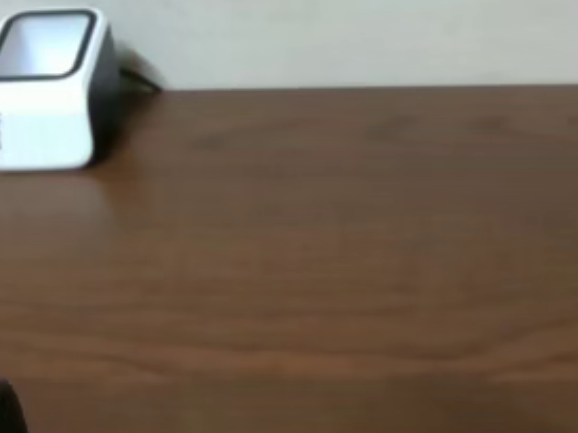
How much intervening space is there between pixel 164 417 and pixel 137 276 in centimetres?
10.8

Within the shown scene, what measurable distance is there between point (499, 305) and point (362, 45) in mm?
309

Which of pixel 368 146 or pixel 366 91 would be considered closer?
pixel 368 146

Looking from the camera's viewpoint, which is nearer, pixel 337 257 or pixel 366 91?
pixel 337 257

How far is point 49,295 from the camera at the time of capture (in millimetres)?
396

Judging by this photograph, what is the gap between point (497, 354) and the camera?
1.061 ft

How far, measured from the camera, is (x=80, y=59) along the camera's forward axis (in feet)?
1.662

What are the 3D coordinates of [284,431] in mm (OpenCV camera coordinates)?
(-1, 93, 300)

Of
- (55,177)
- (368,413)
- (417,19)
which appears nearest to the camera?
(368,413)

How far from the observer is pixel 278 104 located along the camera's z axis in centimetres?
58.7

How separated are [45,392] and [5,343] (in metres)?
0.047

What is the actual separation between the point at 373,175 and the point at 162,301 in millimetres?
174

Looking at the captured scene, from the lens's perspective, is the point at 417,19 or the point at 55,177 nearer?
the point at 55,177

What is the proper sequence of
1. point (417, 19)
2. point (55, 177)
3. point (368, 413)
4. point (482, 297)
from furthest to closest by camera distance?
point (417, 19) > point (55, 177) > point (482, 297) > point (368, 413)

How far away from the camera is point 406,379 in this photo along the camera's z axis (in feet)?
1.036

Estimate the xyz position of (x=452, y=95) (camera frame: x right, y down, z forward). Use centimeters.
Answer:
(14.3, -10.5, 57.7)

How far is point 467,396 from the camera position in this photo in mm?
303

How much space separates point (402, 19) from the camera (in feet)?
1.864

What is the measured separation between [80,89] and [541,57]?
0.376 metres

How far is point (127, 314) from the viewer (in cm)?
37.5

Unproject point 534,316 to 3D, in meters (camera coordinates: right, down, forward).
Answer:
(0.127, 0.051, 0.341)

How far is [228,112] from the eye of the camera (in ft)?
1.909

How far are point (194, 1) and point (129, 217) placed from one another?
0.224 meters
